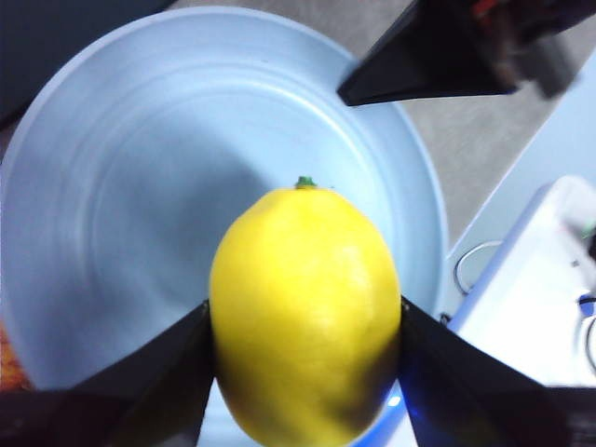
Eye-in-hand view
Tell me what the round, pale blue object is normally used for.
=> Holding or serving food.
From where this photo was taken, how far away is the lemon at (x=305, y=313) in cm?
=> 10
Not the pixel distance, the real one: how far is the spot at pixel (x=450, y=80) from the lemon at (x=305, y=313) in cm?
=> 15
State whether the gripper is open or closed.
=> The gripper is open, with its jaws spread around the yellow object.
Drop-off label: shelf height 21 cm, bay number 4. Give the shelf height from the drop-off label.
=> The shelf height is 21 cm.
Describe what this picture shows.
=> A bright yellow, lemon-like object is held up close to the camera between dark gripper parts, above a pale blue round dish on a grey surface, with a white object at the right.
